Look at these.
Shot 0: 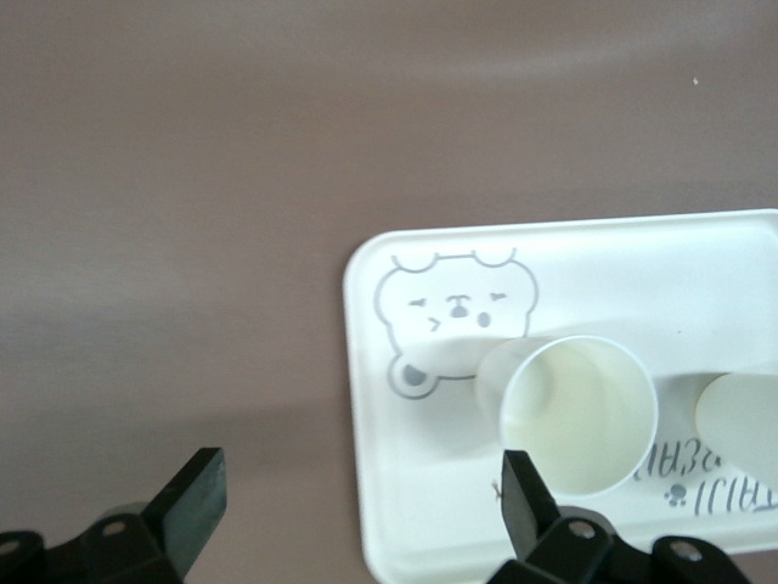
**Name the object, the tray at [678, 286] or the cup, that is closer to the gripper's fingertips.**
cup

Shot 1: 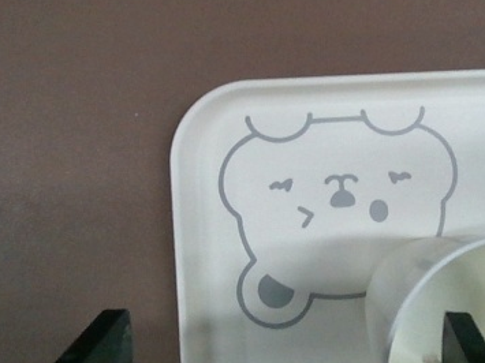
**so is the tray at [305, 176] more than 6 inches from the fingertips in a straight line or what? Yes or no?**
No.

